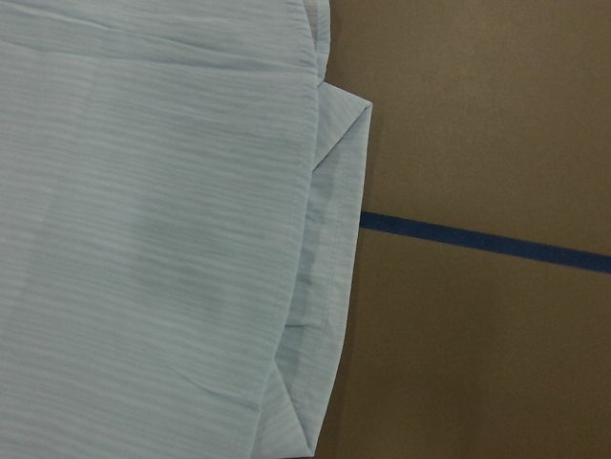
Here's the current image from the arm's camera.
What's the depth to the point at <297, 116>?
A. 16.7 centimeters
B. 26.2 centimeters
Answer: B. 26.2 centimeters
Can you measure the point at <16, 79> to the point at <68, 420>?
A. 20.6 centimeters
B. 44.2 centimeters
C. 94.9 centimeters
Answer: A. 20.6 centimeters
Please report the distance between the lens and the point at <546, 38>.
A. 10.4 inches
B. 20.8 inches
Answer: A. 10.4 inches
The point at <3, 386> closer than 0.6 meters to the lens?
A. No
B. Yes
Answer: B. Yes
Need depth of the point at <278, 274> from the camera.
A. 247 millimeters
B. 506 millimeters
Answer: A. 247 millimeters
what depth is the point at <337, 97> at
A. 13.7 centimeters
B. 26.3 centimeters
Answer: B. 26.3 centimeters
